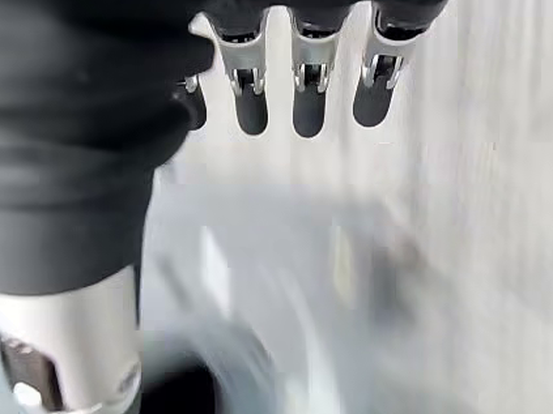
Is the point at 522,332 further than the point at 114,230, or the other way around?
the point at 522,332

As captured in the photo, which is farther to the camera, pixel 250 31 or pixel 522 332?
pixel 522 332

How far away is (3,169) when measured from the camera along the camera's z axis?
53mm

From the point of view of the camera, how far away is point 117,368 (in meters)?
0.076

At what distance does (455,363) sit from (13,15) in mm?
661

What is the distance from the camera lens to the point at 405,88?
0.640 metres

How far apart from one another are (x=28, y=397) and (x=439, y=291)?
611 millimetres

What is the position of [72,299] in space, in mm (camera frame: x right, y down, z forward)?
(-32, 15, 64)

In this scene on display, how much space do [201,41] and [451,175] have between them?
1.972ft

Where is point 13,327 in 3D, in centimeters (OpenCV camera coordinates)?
(-4.0, 1.8, 6.2)

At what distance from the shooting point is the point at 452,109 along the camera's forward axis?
0.608 m

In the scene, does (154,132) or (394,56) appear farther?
(394,56)

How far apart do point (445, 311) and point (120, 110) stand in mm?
626

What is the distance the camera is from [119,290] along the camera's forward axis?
0.232 feet

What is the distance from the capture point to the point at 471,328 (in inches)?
22.83

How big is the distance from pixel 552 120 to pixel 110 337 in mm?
613

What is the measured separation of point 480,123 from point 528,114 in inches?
2.25

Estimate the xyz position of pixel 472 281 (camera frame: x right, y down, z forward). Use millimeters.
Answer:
(275, 105, 583)

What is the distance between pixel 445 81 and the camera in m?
0.615

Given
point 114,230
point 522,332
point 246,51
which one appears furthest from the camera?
point 522,332

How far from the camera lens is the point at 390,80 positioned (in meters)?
0.155

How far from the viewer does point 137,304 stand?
7.9 centimetres

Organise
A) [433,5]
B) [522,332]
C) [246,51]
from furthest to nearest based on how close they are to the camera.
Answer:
[522,332] > [246,51] > [433,5]
